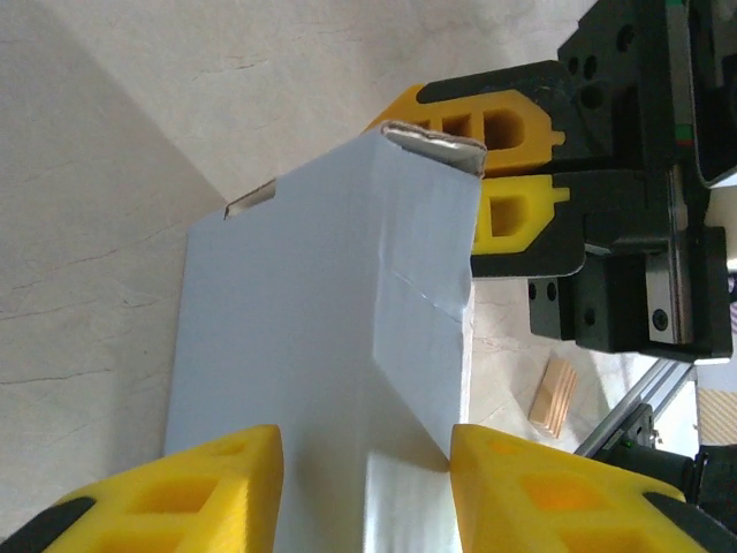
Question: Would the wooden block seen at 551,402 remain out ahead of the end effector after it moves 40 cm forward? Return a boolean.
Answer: False

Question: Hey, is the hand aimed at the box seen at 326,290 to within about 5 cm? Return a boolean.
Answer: True

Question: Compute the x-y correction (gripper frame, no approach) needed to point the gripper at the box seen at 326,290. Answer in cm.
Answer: It's 0.9 cm left and 2.6 cm up.

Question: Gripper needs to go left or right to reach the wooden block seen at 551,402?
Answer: That's right.

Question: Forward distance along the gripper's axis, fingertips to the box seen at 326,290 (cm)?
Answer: Roughly 2.0 cm ahead of the tips.

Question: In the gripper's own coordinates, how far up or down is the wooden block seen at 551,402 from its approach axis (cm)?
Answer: It's 18.0 cm down in the gripper's frame.

